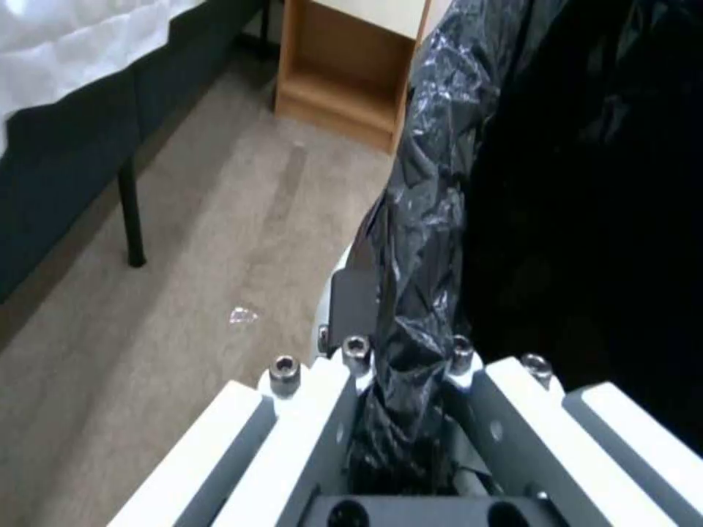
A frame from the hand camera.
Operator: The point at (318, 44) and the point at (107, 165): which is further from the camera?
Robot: the point at (318, 44)
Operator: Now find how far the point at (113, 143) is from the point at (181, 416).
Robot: approximately 11.5 in
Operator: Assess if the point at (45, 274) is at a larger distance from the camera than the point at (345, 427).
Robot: yes
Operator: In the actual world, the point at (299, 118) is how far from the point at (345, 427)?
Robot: approximately 44.8 in
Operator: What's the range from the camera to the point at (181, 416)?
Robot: approximately 20.1 in
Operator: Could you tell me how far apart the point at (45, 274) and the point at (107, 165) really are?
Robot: approximately 10.1 in
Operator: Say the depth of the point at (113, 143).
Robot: approximately 18.1 in
